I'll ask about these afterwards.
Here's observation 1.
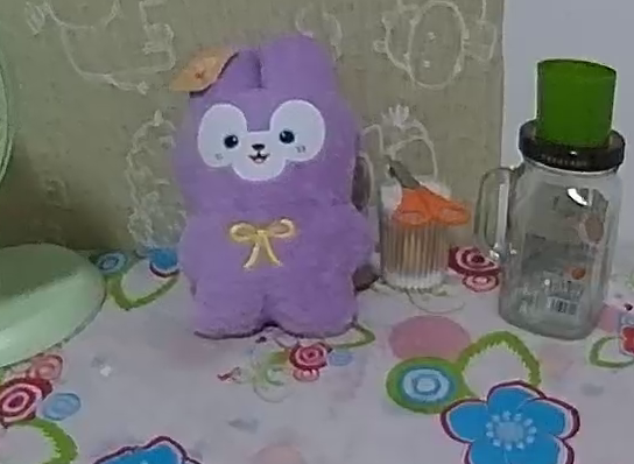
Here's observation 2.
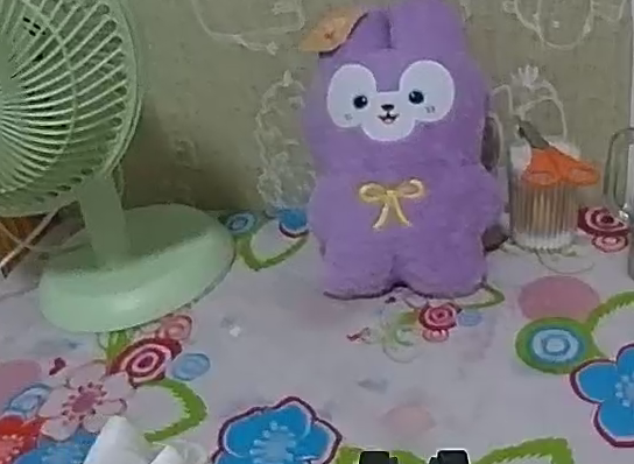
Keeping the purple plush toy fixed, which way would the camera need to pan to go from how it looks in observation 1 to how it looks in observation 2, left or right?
left
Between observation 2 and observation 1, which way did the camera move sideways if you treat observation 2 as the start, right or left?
right
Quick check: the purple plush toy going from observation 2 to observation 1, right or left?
left
